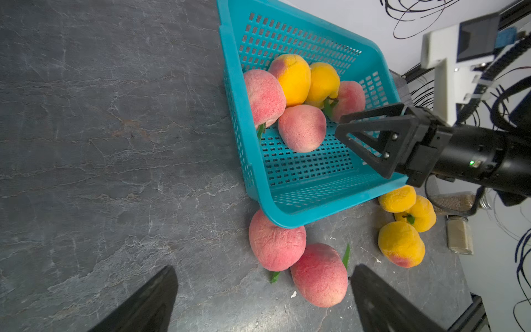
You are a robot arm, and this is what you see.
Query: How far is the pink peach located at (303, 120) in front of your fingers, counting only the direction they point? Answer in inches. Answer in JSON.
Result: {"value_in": 8.2}
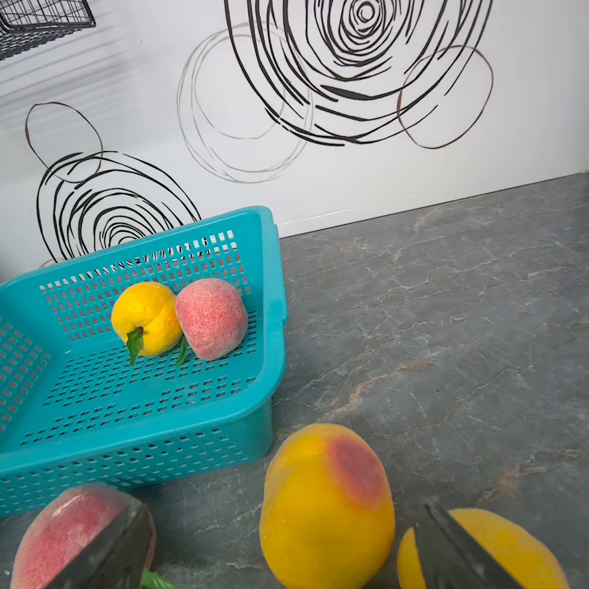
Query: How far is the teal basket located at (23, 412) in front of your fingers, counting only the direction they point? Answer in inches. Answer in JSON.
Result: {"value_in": 8.2}
